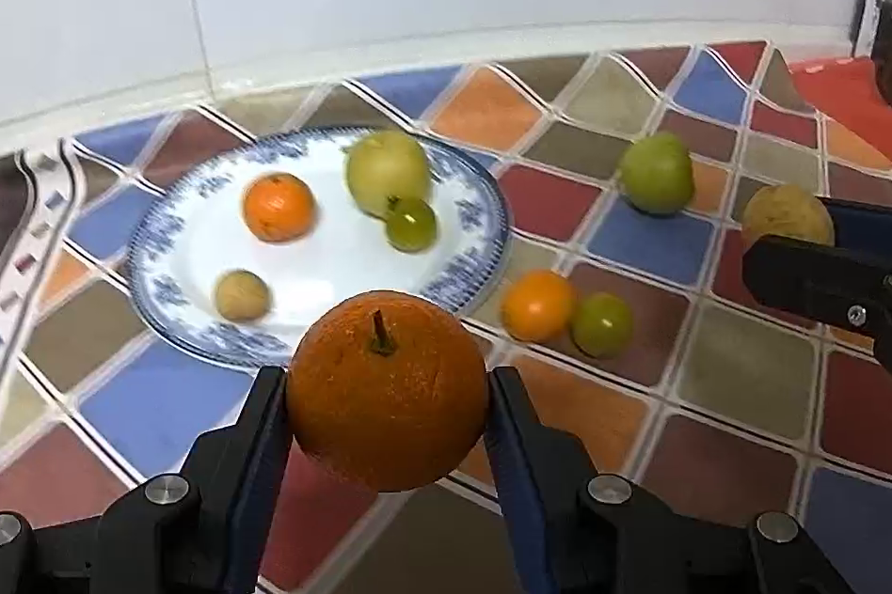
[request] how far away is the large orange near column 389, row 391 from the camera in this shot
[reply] 3.8 inches
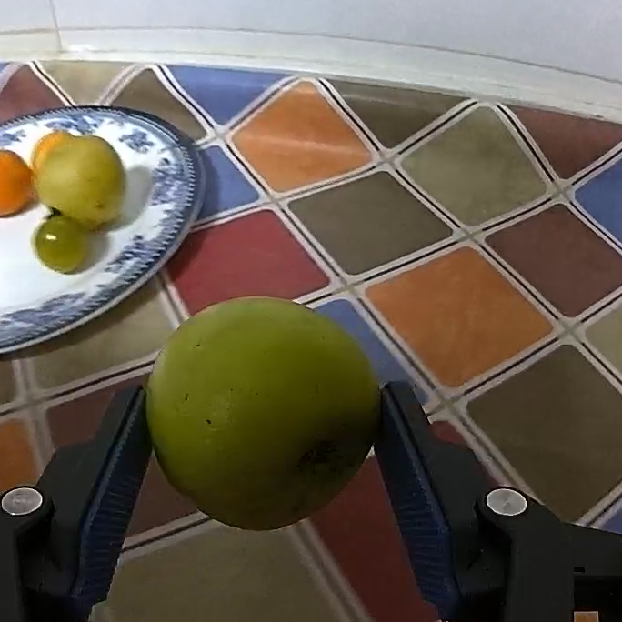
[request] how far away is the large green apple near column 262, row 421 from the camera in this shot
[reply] 3.8 inches
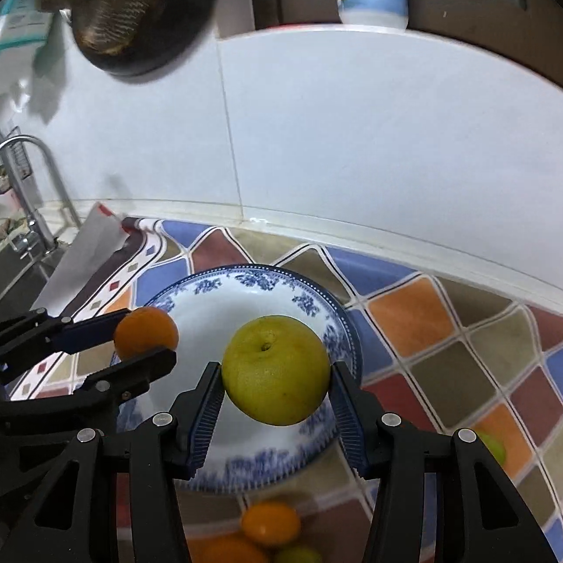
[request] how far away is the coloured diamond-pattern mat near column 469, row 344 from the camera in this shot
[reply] 8.1 inches
